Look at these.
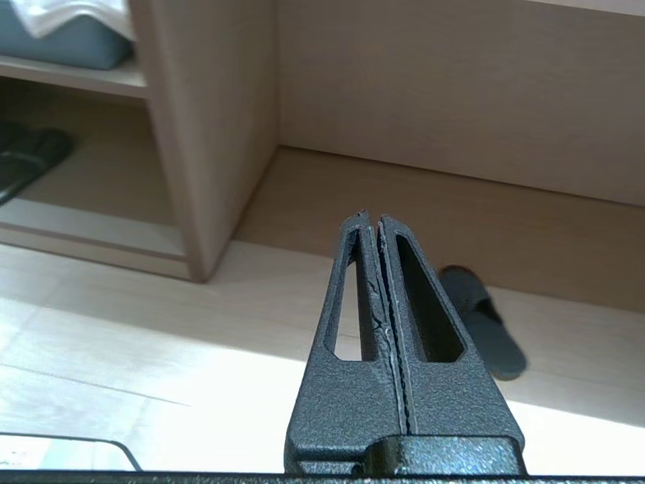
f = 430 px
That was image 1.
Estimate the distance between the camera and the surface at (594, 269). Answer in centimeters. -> The camera is 98.3 centimetres from the surface at (594, 269).
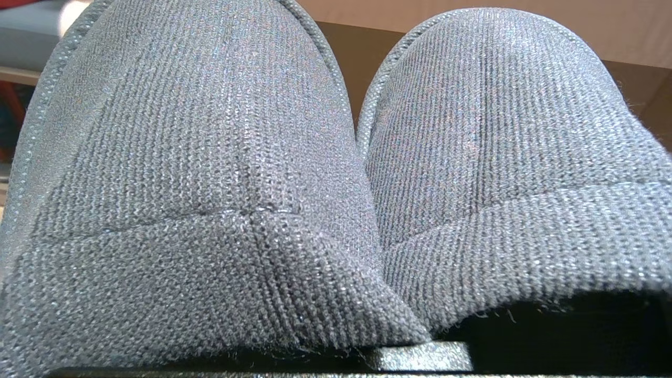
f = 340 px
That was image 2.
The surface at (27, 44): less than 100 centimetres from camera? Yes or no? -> yes
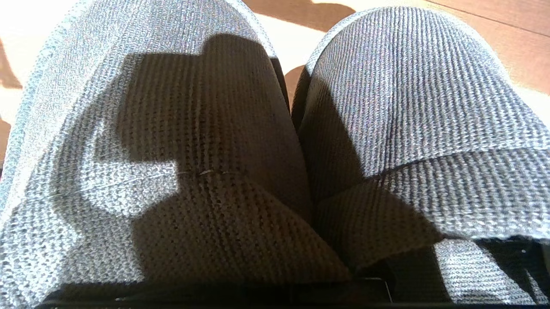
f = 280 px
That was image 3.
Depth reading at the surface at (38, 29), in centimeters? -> Roughly 37.5 centimetres.
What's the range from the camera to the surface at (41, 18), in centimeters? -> Close to 37.0 centimetres.
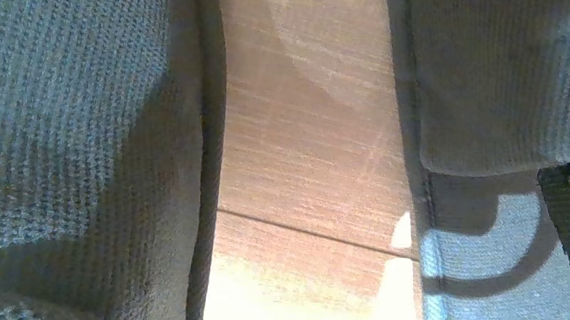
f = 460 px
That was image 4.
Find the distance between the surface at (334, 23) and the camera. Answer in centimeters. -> The surface at (334, 23) sits about 12.9 centimetres away.
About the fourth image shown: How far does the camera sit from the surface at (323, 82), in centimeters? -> It's roughly 13.6 centimetres from the lens.
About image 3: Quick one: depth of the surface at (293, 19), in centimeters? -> The depth is 36.7 centimetres.
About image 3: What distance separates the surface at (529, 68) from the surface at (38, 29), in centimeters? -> Roughly 68.4 centimetres in a straight line.
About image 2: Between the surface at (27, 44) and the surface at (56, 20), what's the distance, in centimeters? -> Straight line: 9.6 centimetres.
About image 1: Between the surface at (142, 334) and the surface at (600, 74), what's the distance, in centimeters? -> My estimate is 111.8 centimetres.
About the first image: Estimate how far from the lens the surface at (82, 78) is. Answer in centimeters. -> Close to 63.6 centimetres.
